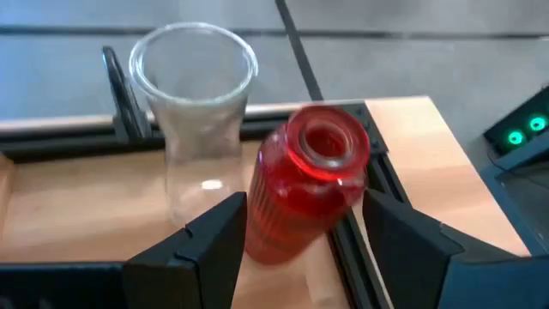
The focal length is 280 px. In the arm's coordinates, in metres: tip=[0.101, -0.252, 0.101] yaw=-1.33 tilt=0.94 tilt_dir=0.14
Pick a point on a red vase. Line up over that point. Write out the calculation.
Red vase: at (313, 185)
Spot straight below the gripper: (306, 202)
Offset right in the image: about 0.002 m
Offset up in the image: about 0.003 m
Image right, in the arm's axes = (cos(yaw), sin(yaw)) = (cos(-1.33), sin(-1.33)) = (0.238, -0.971)
Image up, in the arm's axes = (-sin(yaw), cos(yaw)) = (0.971, 0.238)
Move = offset right * image right + offset up * image up = 0.002 * (0.238, -0.971) + 0.003 * (0.971, 0.238) = (0.003, -0.001) m
Target = tip + move = (0.101, -0.252) + (0.003, -0.001) = (0.104, -0.253) m
Length of the move = sqrt(0.003^2 + (-0.001)^2) = 0.003 m
Lined up before moving (within 0.02 m)? 0.003 < 0.02, so yes
